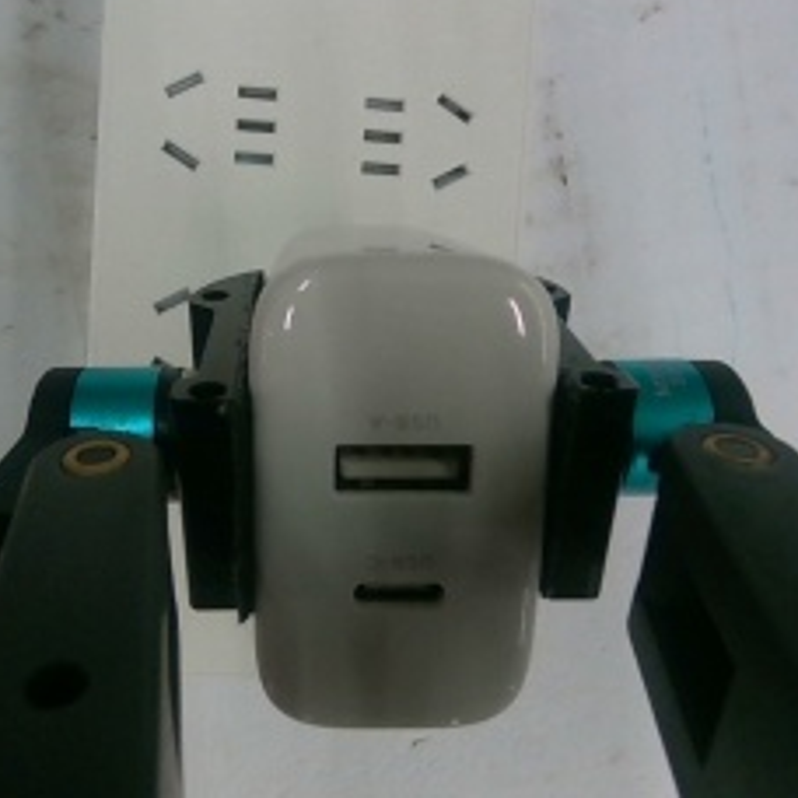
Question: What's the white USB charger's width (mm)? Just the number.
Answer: 32

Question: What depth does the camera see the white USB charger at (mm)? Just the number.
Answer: 84

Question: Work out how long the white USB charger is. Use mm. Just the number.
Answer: 56

